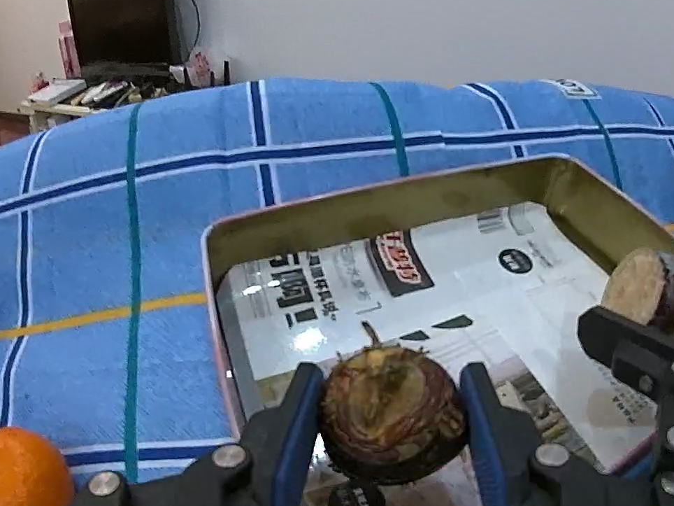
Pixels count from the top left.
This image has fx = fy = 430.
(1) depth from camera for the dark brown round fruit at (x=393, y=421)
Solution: Depth: 10.0 cm.
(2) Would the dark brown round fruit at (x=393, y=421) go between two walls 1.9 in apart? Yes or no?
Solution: yes
